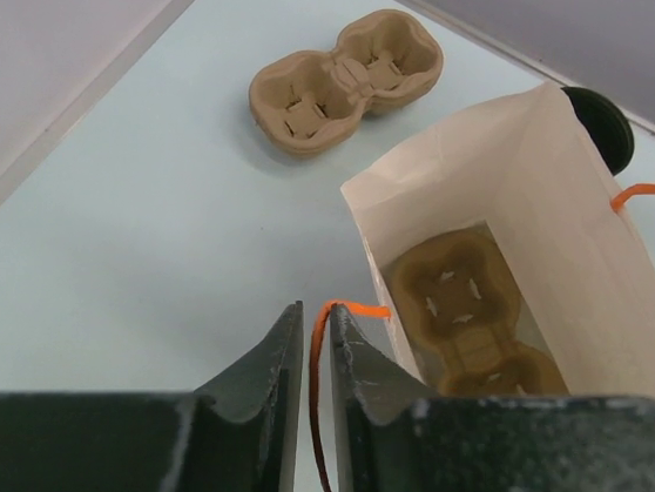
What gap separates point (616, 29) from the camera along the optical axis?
57.5 centimetres

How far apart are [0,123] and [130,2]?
7.84 inches

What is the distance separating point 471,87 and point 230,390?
0.57 m

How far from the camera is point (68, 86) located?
0.50 m

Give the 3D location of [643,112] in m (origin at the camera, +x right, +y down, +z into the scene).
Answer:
(0.433, -0.183, 0.634)

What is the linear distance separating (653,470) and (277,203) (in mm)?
472

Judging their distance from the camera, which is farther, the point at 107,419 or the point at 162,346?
the point at 162,346

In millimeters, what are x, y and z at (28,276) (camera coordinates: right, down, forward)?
(-293, 30, 439)

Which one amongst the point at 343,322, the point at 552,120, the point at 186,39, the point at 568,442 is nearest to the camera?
the point at 568,442

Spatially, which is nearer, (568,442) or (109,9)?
(568,442)

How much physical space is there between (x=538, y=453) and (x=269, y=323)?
0.43 metres

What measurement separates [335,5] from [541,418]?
0.65 m

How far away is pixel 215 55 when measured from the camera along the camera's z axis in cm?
54.7

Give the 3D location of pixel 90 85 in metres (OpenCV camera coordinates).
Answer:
(-0.270, -0.183, 0.520)

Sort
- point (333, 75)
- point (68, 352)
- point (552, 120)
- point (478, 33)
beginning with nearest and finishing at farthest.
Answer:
1. point (552, 120)
2. point (68, 352)
3. point (333, 75)
4. point (478, 33)

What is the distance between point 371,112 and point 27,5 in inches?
13.90

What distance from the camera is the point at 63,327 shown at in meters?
0.43

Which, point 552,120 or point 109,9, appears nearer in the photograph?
point 552,120

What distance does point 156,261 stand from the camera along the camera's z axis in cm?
45.7

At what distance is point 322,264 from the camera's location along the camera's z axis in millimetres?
475

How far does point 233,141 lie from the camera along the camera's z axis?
0.51m

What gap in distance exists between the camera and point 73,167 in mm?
481

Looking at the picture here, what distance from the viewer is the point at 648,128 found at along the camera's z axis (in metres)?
0.61
